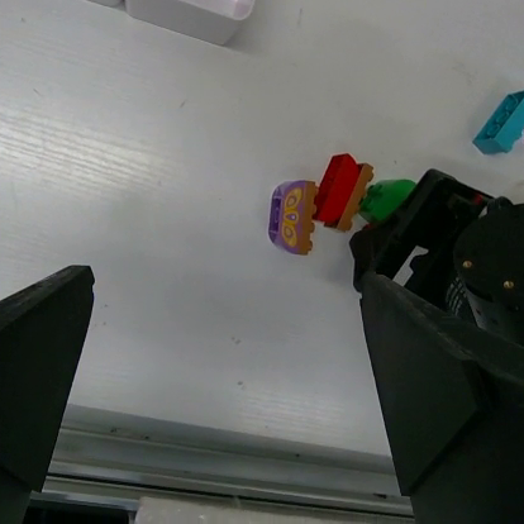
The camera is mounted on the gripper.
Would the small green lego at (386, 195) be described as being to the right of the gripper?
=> yes
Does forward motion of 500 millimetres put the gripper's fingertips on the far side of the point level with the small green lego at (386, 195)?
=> yes
